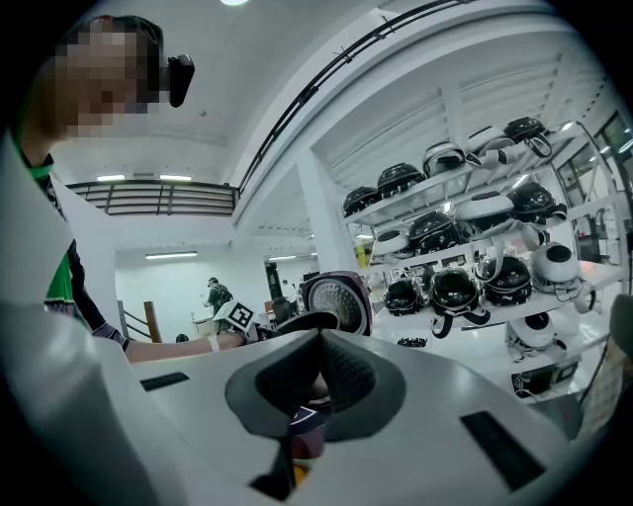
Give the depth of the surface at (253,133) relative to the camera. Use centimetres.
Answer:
About 284.5 centimetres.
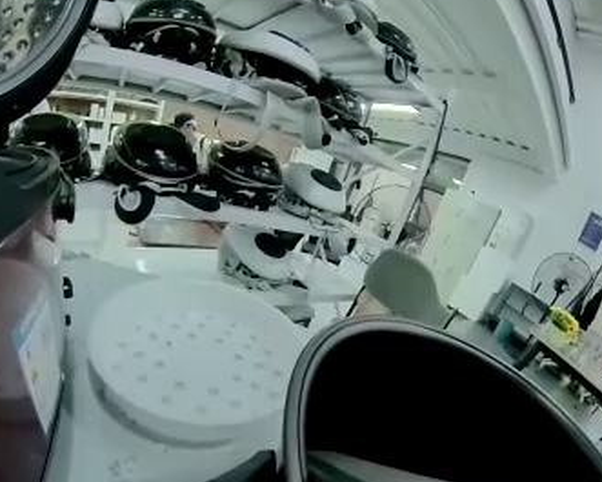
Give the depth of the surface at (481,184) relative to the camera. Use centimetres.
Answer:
About 440.5 centimetres.
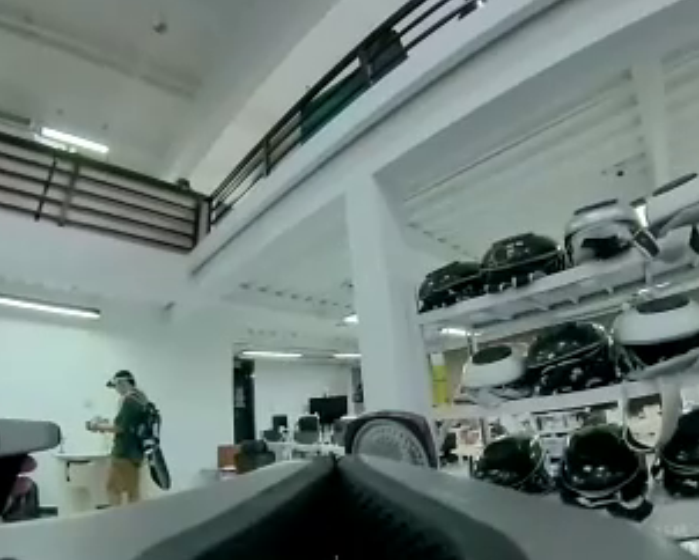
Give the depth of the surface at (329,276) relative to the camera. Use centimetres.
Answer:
About 395.1 centimetres.
